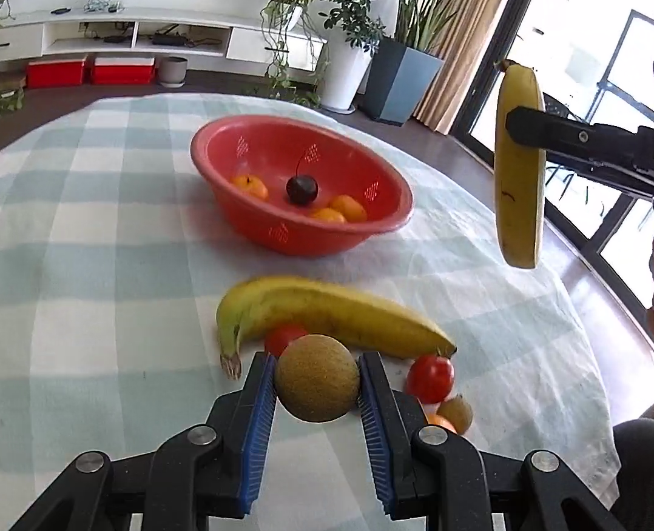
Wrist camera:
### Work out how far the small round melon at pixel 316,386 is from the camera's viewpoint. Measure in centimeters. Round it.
about 12 centimeters

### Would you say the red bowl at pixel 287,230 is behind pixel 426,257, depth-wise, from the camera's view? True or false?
false

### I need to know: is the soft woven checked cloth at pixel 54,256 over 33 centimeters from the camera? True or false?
false

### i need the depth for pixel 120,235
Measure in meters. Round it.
about 0.26 meters

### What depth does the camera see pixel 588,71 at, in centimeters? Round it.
about 240 centimeters

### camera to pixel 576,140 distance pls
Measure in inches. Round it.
about 6 inches

